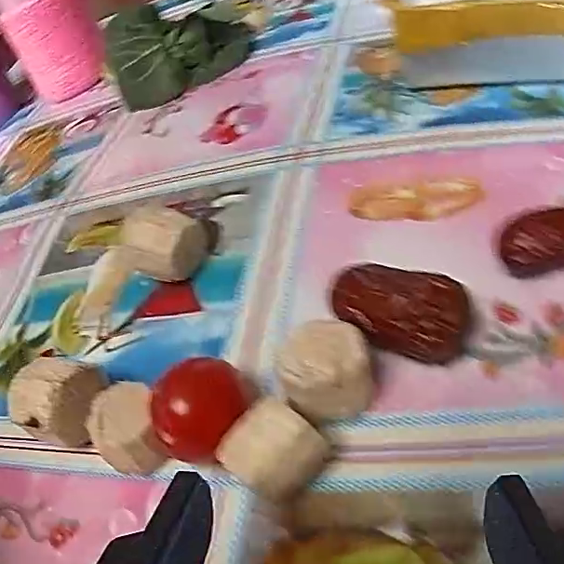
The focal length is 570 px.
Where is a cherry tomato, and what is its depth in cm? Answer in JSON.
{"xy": [201, 396], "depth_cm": 15.4}
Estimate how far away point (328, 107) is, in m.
0.286
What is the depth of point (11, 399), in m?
0.171
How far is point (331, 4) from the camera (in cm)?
40.0
